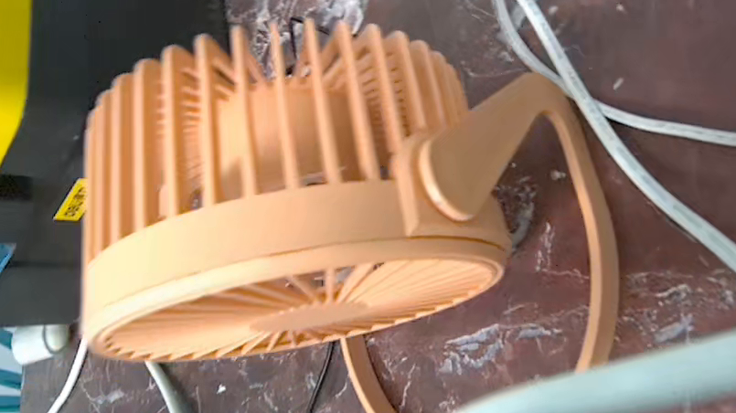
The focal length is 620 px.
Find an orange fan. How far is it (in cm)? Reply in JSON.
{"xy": [291, 206], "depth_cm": 14.3}
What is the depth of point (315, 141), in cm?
15.6
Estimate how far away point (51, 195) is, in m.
0.39
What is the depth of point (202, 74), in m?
0.16
